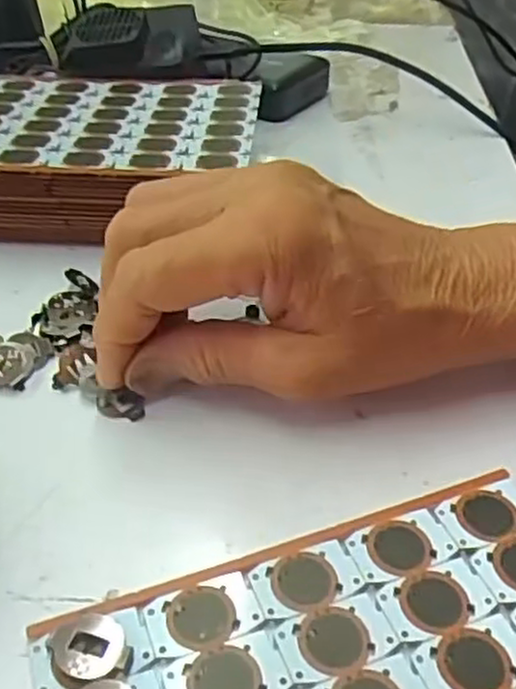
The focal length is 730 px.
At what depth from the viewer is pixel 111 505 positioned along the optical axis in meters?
0.226

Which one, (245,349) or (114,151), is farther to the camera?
(114,151)

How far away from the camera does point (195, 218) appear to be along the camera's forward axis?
22.9 cm

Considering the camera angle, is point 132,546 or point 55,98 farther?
point 55,98

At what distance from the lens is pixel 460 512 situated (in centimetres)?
22.2

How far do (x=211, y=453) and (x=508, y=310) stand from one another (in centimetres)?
10.7

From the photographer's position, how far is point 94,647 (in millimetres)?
184

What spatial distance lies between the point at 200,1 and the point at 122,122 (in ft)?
0.958

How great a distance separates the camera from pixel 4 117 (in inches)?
14.06

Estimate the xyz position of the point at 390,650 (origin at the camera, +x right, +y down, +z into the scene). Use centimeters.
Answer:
(3.4, 7.8, 19.0)

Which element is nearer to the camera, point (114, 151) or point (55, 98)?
point (114, 151)

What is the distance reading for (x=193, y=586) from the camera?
0.202 meters

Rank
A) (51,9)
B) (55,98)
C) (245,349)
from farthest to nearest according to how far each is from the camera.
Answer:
(51,9) > (55,98) > (245,349)

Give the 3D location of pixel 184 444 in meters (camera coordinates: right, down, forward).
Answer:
(-0.025, 0.034, 0.246)

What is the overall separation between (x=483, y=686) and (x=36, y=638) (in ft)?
0.372

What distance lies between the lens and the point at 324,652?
0.621ft

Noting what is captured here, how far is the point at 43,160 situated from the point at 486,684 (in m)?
0.262

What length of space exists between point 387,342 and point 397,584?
71 millimetres

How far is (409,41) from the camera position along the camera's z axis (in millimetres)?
620

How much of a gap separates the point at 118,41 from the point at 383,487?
29.4cm

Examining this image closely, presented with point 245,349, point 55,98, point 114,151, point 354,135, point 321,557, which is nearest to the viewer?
point 321,557

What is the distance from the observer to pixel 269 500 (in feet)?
0.754

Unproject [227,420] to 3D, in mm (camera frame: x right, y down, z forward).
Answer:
(-11, 27, 256)
